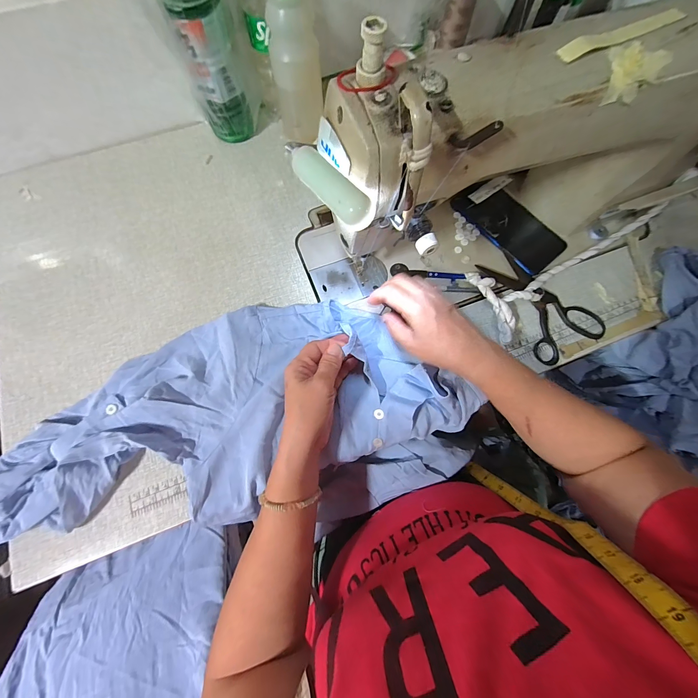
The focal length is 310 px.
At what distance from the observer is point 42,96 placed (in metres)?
0.386

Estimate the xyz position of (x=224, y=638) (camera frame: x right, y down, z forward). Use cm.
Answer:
(-10.8, 25.1, 26.5)

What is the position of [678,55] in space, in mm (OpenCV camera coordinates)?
(239, -213, 222)

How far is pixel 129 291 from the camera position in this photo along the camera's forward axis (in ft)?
1.283

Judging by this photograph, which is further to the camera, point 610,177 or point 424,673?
point 610,177

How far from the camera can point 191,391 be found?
0.346 meters

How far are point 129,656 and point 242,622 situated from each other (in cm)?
29.8

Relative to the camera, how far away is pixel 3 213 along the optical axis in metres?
0.421

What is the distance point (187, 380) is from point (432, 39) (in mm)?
624

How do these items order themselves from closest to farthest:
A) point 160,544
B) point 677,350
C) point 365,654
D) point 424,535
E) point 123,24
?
1. point 365,654
2. point 424,535
3. point 123,24
4. point 677,350
5. point 160,544

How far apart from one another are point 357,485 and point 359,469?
0.021m

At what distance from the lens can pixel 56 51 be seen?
0.354m

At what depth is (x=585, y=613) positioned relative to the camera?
0.625 feet

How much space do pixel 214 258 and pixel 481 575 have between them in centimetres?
43.8

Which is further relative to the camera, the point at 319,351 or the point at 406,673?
the point at 319,351

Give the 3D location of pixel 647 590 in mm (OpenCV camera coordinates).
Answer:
(175, 142, 180)

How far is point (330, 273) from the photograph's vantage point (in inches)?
15.97

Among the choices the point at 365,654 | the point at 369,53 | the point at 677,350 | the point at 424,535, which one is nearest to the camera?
the point at 369,53

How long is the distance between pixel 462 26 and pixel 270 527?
691mm

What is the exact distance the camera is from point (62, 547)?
31.1cm

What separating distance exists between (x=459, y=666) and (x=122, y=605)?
0.492 m

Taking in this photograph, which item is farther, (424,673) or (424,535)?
(424,535)

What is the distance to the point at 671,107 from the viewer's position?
0.252 meters
